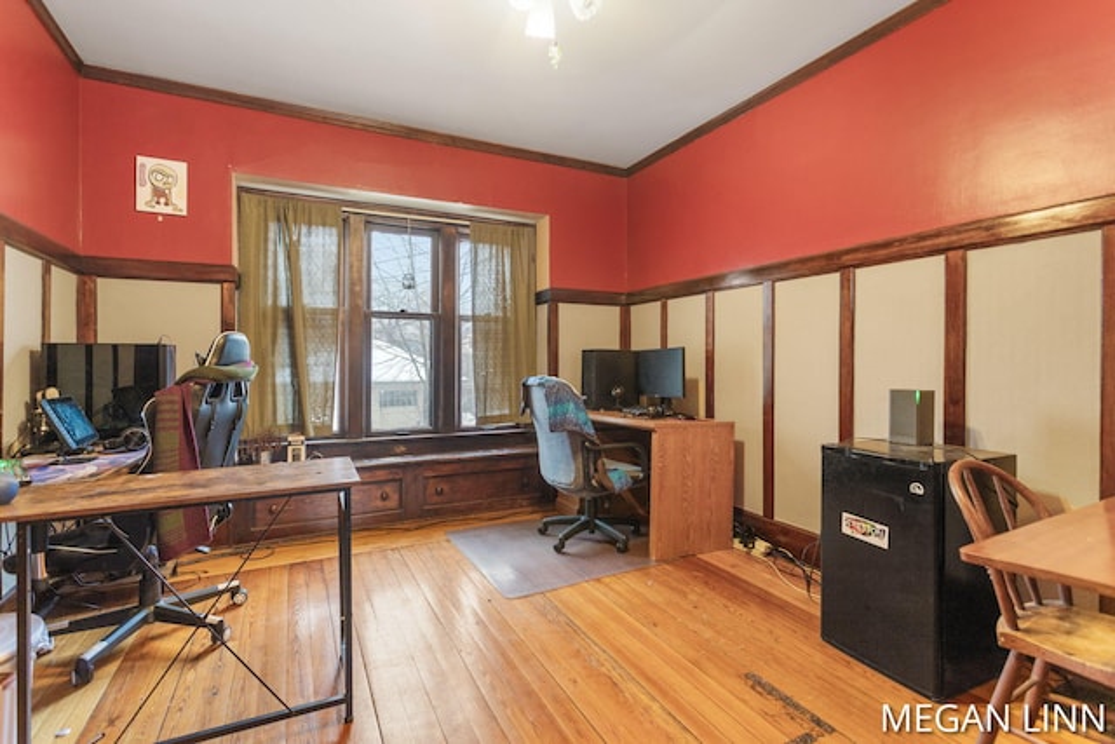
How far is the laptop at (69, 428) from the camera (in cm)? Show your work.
Edge pixels: (54, 397), (87, 450)
Real size ~ 29.9 cm
Size in pixels = sqrt((87 - 54)**2 + (450 - 397)**2) = 62 px
Focal length ~ 510 px
Depth = focal length * real size / size in pixels = 510 * 29.9 / 62 = 246.0 cm
